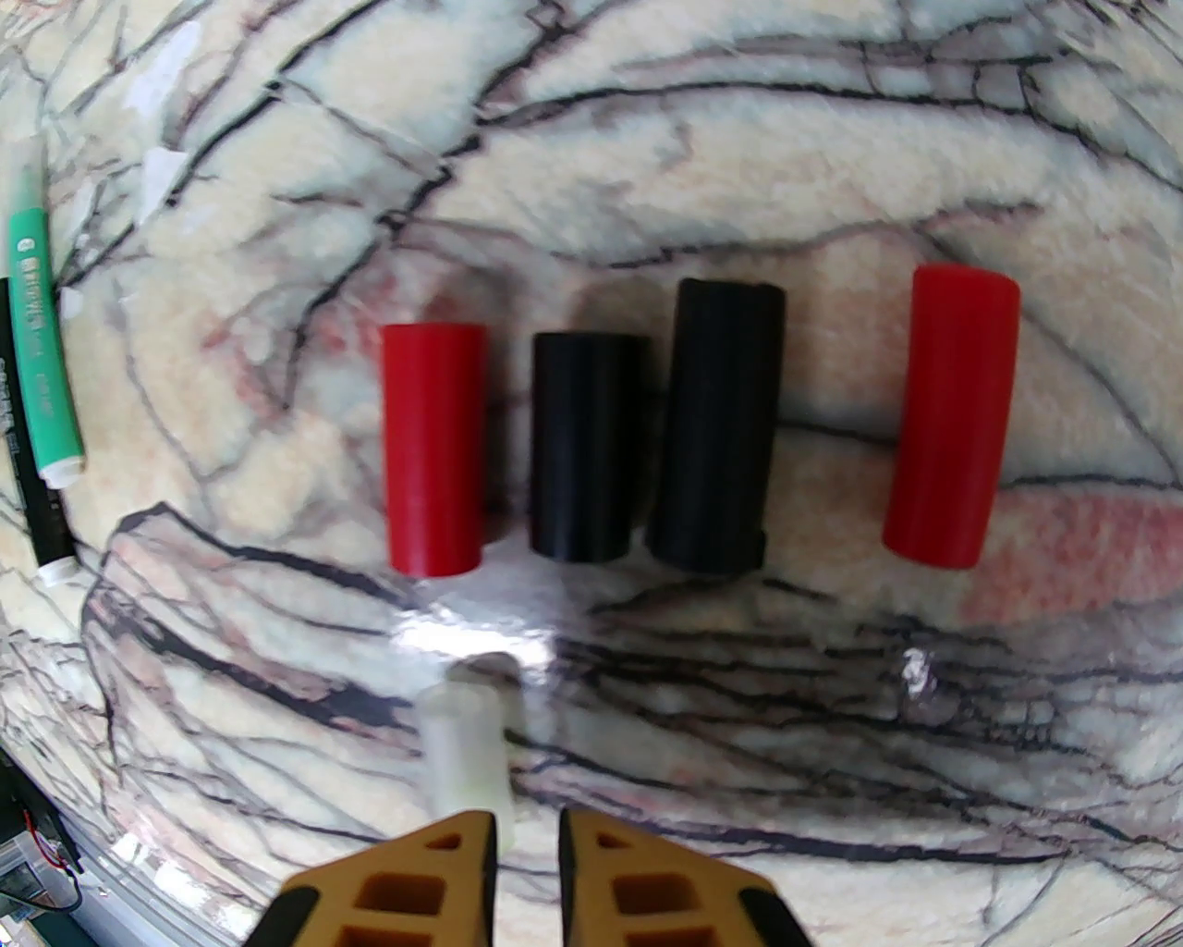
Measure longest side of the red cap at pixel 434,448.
Around 3.7 centimetres, longest side.
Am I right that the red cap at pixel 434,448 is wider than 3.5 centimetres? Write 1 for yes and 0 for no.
0
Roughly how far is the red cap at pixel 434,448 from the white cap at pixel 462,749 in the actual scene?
Approximately 5.6 centimetres.
